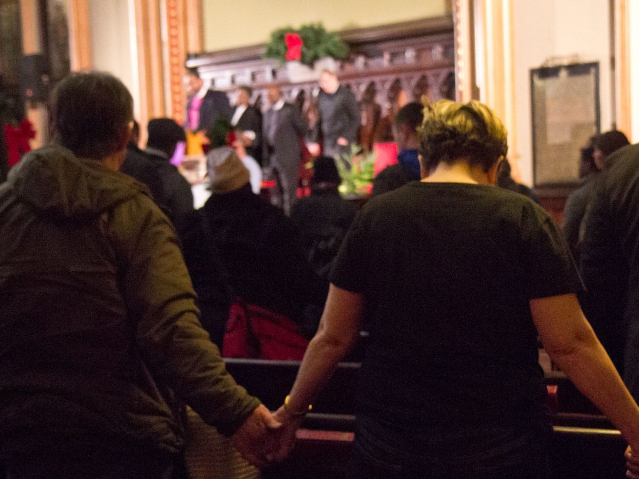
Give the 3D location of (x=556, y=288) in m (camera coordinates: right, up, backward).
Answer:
(0.43, -0.09, -1.47)

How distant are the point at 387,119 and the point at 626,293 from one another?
7895 mm

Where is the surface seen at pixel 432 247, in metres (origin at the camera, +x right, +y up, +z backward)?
(0.21, -0.01, -1.51)

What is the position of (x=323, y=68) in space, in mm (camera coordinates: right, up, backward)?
(49, 2116, -10216)

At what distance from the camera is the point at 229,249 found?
283cm

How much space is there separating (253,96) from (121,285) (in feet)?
31.6

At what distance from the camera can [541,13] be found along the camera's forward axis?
767 centimetres

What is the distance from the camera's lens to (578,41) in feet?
24.6

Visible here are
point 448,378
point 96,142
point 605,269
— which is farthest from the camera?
point 605,269

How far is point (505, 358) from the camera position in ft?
4.93

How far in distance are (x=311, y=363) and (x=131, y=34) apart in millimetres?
9788

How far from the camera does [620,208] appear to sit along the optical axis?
208 cm

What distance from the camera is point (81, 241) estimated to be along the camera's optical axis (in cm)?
165

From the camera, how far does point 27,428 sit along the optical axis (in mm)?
1678

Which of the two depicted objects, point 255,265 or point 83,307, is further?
point 255,265

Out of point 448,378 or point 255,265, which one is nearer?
point 448,378

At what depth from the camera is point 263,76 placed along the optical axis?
432 inches

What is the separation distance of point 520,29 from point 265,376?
20.3ft

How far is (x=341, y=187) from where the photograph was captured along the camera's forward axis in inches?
366

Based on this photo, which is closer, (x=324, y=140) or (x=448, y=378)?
(x=448, y=378)

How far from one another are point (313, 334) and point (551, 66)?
202 inches

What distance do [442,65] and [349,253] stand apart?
27.1ft

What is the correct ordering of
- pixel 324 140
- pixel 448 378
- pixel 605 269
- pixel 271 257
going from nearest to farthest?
pixel 448 378 → pixel 605 269 → pixel 271 257 → pixel 324 140
